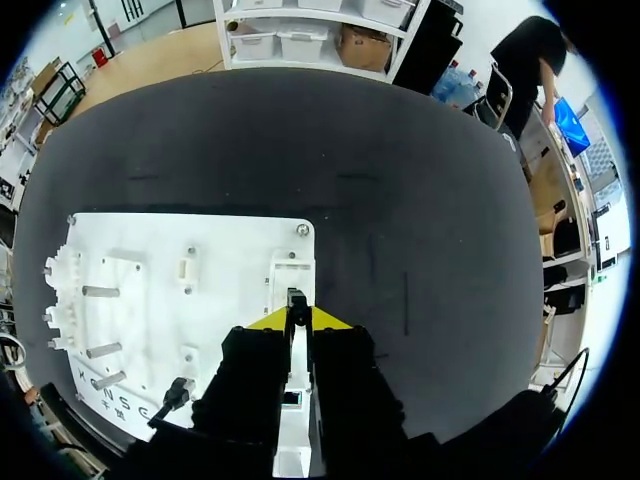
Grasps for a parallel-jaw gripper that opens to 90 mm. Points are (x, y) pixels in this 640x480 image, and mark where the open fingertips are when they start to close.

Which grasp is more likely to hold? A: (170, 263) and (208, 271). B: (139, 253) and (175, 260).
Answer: A

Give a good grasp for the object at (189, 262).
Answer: [[170, 269], [206, 272]]

